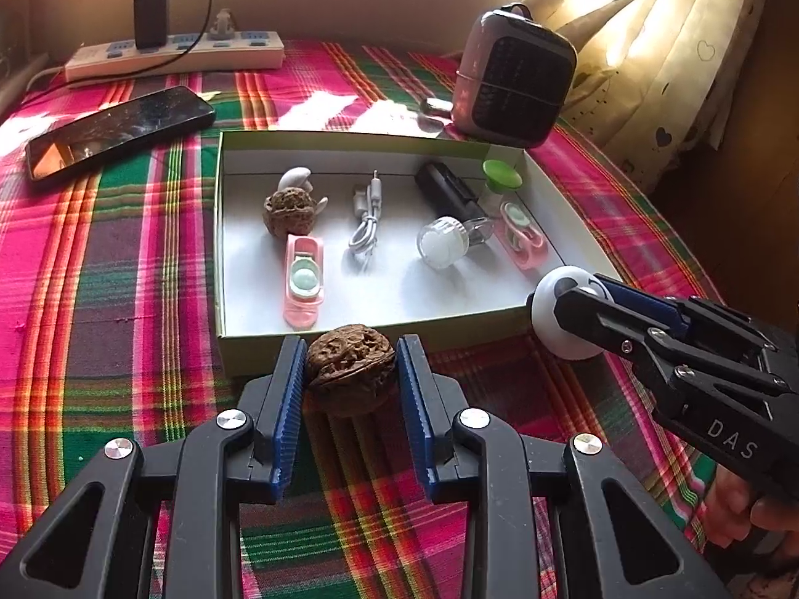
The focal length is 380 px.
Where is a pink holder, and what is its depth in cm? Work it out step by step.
Pixel: (304, 252)
Edges: (284, 282), (322, 283)
Size in pixels = √((322 − 284)² + (283 − 282)²) = 38 px
Physical size ≈ 1.8 cm
Distance = focal length × physical size ÷ size in pixels = 380 × 1.8 ÷ 38 = 18.0 cm
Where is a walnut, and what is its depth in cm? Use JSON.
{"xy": [351, 363], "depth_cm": 10.7}
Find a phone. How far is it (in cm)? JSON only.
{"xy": [111, 132], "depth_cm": 24.3}
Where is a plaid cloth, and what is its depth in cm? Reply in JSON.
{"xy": [60, 324], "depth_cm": 15.0}
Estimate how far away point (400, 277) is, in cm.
21.5
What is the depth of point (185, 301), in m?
0.178
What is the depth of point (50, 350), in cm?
14.0
